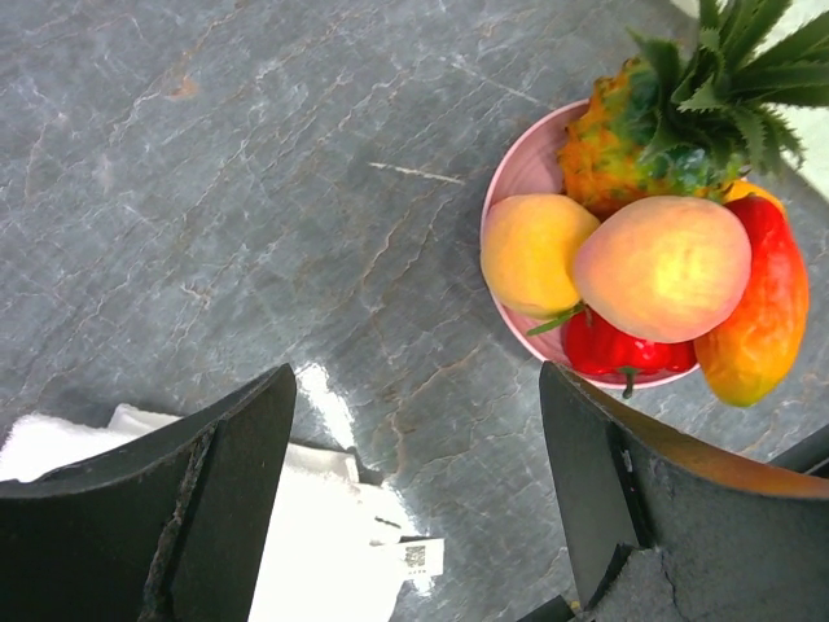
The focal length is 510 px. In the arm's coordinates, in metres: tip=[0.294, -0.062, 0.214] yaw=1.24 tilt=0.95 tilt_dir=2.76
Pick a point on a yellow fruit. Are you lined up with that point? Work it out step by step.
Yellow fruit: at (534, 232)
Going straight down, the gripper lands at: (401, 359)
Error right in the image ≈ 0.073 m
Error up in the image ≈ 0.071 m
Image right, in the arm's axes = (cos(yaw), sin(yaw)) = (cos(1.24), sin(1.24)) = (0.325, 0.946)
Image up, in the arm's axes = (-sin(yaw), cos(yaw)) = (-0.946, 0.325)
Move = error right × image right + error up × image up = 0.073 × (0.325, 0.946) + 0.071 × (-0.946, 0.325) = (-0.043, 0.092) m
New position = tip + move = (0.294, -0.062) + (-0.043, 0.092) = (0.251, 0.030) m
Length of the move = √((-0.043)² + 0.092²) = 0.102 m
Lined up (within 0.02 m)? 0.102 ≥ 0.02, so no
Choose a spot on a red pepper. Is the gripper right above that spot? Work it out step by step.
Red pepper: at (597, 349)
Going straight down, the gripper lands at: (401, 359)
Error right in the image ≈ 0.119 m
Error up in the image ≈ 0.006 m
Image right, in the arm's axes = (cos(yaw), sin(yaw)) = (cos(1.24), sin(1.24)) = (0.325, 0.946)
Image up, in the arm's axes = (-sin(yaw), cos(yaw)) = (-0.946, 0.325)
Move = error right × image right + error up × image up = 0.119 × (0.325, 0.946) + 0.006 × (-0.946, 0.325) = (0.033, 0.115) m
New position = tip + move = (0.294, -0.062) + (0.033, 0.115) = (0.327, 0.053) m
Length of the move = √(0.033² + 0.115²) = 0.120 m
Lined up (within 0.02 m)? 0.120 ≥ 0.02, so no
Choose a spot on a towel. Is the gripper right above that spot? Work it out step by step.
Towel: at (332, 564)
Going straight down, the gripper lands at: (401, 359)
Error right in the image ≈ -0.042 m
Error up in the image ≈ -0.118 m
Image right, in the arm's axes = (cos(yaw), sin(yaw)) = (cos(1.24), sin(1.24)) = (0.325, 0.946)
Image up, in the arm's axes = (-sin(yaw), cos(yaw)) = (-0.946, 0.325)
Move = error right × image right + error up × image up = -0.042 × (0.325, 0.946) + (-0.118) × (-0.946, 0.325) = (0.098, -0.078) m
New position = tip + move = (0.294, -0.062) + (0.098, -0.078) = (0.392, -0.140) m
Length of the move = √(0.098² + (-0.078)²) = 0.125 m
Lined up (within 0.02 m)? 0.125 ≥ 0.02, so no
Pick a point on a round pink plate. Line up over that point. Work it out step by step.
Round pink plate: at (527, 171)
Going straight down, the gripper lands at: (401, 359)
Error right in the image ≈ 0.089 m
Error up in the image ≈ 0.130 m
Image right, in the arm's axes = (cos(yaw), sin(yaw)) = (cos(1.24), sin(1.24)) = (0.325, 0.946)
Image up, in the arm's axes = (-sin(yaw), cos(yaw)) = (-0.946, 0.325)
Move = error right × image right + error up × image up = 0.089 × (0.325, 0.946) + 0.130 × (-0.946, 0.325) = (-0.094, 0.126) m
New position = tip + move = (0.294, -0.062) + (-0.094, 0.126) = (0.200, 0.064) m
Length of the move = √((-0.094)² + 0.126²) = 0.157 m
Already lined up (within 0.02 m)? 0.157 ≥ 0.02, so no
